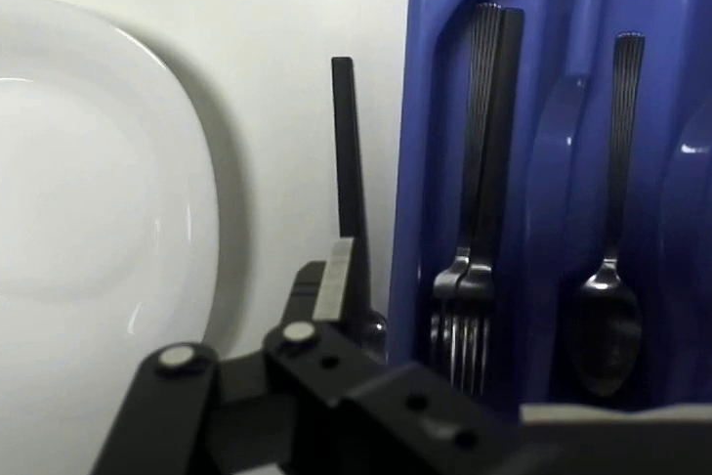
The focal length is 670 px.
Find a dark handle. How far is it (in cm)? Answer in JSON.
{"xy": [495, 168], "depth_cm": 33.2}
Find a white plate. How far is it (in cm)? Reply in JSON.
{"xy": [9, 183], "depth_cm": 34.3}
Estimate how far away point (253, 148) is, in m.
0.336
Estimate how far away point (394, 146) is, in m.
0.333
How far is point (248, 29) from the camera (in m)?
0.320
